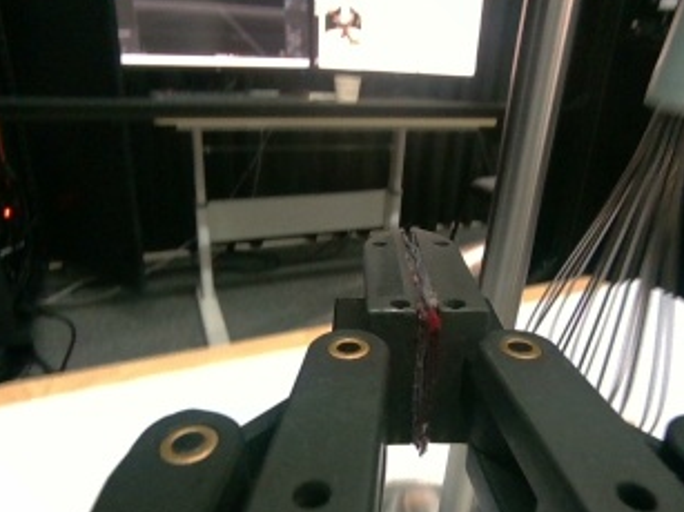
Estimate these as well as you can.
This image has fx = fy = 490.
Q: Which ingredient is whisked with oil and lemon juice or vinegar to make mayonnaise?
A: Egg yolk
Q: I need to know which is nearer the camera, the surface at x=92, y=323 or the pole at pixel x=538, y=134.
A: pole at pixel x=538, y=134
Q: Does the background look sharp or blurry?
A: Rather blurry
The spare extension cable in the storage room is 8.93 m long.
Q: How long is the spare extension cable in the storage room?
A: 8.93 m
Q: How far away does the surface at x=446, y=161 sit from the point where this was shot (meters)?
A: 2.4
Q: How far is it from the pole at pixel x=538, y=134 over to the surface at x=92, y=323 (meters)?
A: 1.8
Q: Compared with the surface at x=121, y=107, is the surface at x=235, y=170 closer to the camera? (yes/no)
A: No.
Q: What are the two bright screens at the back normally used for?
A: They are normally used for displaying images and information from a computer.
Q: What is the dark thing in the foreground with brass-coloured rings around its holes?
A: It is the robot's gripper, with its jaws and linkages showing.
